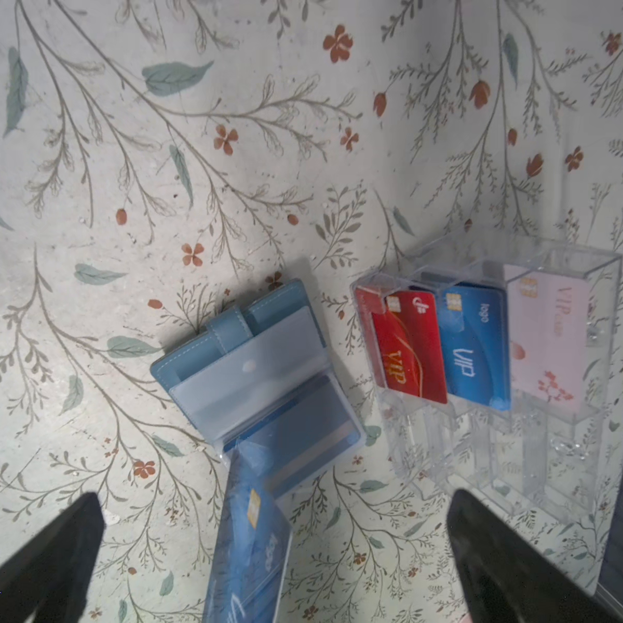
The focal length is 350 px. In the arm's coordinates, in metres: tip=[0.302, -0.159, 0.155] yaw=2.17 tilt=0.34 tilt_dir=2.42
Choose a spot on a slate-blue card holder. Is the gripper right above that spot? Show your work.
Slate-blue card holder: pixel (200, 361)
Spot straight below the gripper: (196, 312)
Offset right in the image ~ -0.002 m
Offset up in the image ~ -0.019 m
Image right, in the arm's axes = (cos(yaw), sin(yaw)) = (cos(2.17), sin(2.17)) = (-0.564, 0.826)
Image up, in the arm's axes = (-sin(yaw), cos(yaw)) = (-0.826, -0.564)
Move = offset right * image right + offset up * image up = -0.002 * (-0.564, 0.826) + (-0.019) * (-0.826, -0.564) = (0.017, 0.009) m
New position = tip + move = (0.302, -0.159) + (0.017, 0.009) = (0.319, -0.150) m
Length of the move = sqrt(0.017**2 + 0.009**2) = 0.019 m
Lined up (within 0.02 m)? 0.019 < 0.02, so yes
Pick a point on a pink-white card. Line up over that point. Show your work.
Pink-white card: pixel (545, 334)
Spot straight below the gripper: (196, 312)
Offset right in the image ~ 0.186 m
Offset up in the image ~ -0.004 m
Image right, in the arm's axes = (cos(yaw), sin(yaw)) = (cos(2.17), sin(2.17)) = (-0.564, 0.826)
Image up, in the arm's axes = (-sin(yaw), cos(yaw)) = (-0.826, -0.564)
Move = offset right * image right + offset up * image up = 0.186 * (-0.564, 0.826) + (-0.004) * (-0.826, -0.564) = (-0.102, 0.156) m
New position = tip + move = (0.302, -0.159) + (-0.102, 0.156) = (0.200, -0.003) m
Length of the move = sqrt((-0.102)**2 + 0.156**2) = 0.186 m
Already lined up (within 0.02 m)? 0.186 >= 0.02, so no
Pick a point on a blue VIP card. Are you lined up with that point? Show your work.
Blue VIP card: pixel (470, 351)
Spot straight below the gripper: (196, 312)
Offset right in the image ~ 0.163 m
Offset up in the image ~ -0.023 m
Image right, in the arm's axes = (cos(yaw), sin(yaw)) = (cos(2.17), sin(2.17)) = (-0.564, 0.826)
Image up, in the arm's axes = (-sin(yaw), cos(yaw)) = (-0.826, -0.564)
Move = offset right * image right + offset up * image up = 0.163 * (-0.564, 0.826) + (-0.023) * (-0.826, -0.564) = (-0.073, 0.148) m
New position = tip + move = (0.302, -0.159) + (-0.073, 0.148) = (0.229, -0.011) m
Length of the move = sqrt((-0.073)**2 + 0.148**2) = 0.165 m
Lined up (within 0.02 m)? 0.165 >= 0.02, so no
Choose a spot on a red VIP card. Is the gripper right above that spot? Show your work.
Red VIP card: pixel (405, 346)
Spot straight below the gripper: (196, 312)
Offset right in the image ~ 0.136 m
Offset up in the image ~ -0.029 m
Image right, in the arm's axes = (cos(yaw), sin(yaw)) = (cos(2.17), sin(2.17)) = (-0.564, 0.826)
Image up, in the arm's axes = (-sin(yaw), cos(yaw)) = (-0.826, -0.564)
Move = offset right * image right + offset up * image up = 0.136 * (-0.564, 0.826) + (-0.029) * (-0.826, -0.564) = (-0.053, 0.129) m
New position = tip + move = (0.302, -0.159) + (-0.053, 0.129) = (0.249, -0.030) m
Length of the move = sqrt((-0.053)**2 + 0.129**2) = 0.139 m
Lined up (within 0.02 m)? 0.139 >= 0.02, so no
